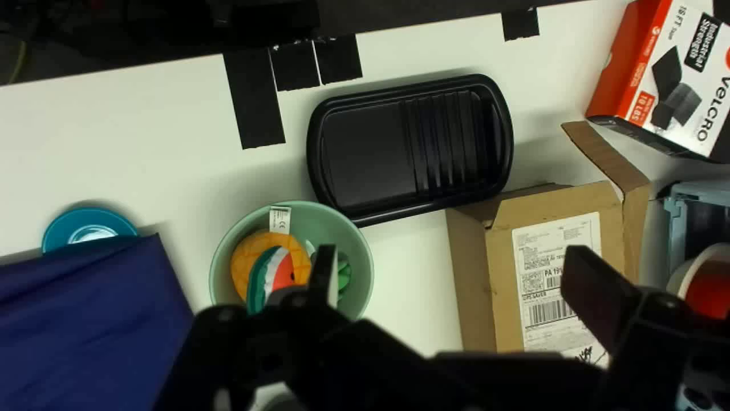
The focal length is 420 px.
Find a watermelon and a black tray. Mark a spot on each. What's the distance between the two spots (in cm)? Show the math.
Watermelon: at (267, 279), depth ≈ 38.6 cm
Black tray: at (365, 160), depth ≈ 50.6 cm
Gap across the image ≈ 15.3 cm
Depth gap = 50.6 - 38.6 = 12.0 cm
Distance = √(gap across the image² + depth gap²) = √(15.3² + 12.0²) = 19.4 cm
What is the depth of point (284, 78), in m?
0.48
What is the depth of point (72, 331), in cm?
45.3
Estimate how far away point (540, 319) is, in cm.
46.4
